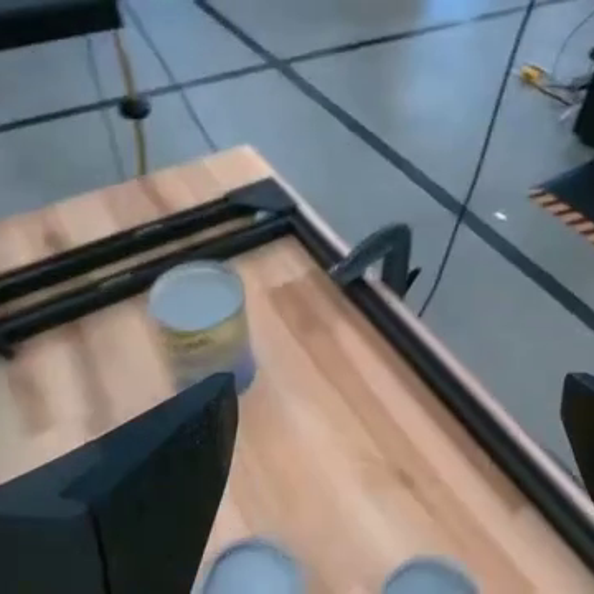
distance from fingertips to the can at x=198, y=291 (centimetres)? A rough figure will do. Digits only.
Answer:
31
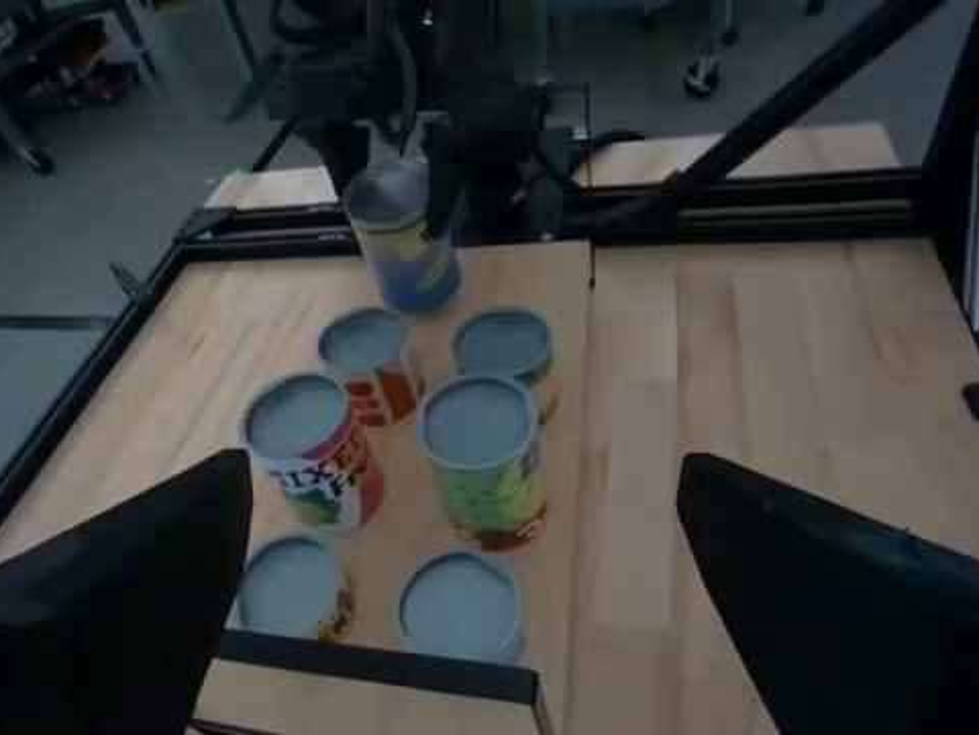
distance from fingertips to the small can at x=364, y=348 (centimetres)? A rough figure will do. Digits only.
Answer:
35
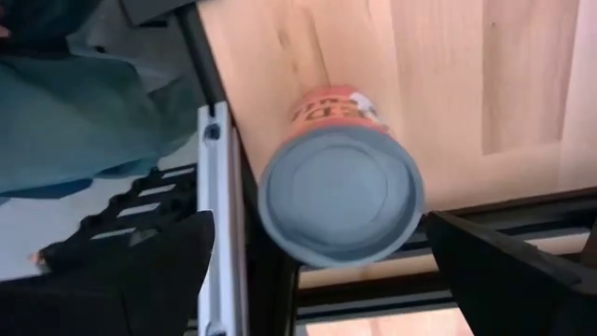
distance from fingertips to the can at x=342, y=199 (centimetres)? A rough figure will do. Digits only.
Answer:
1
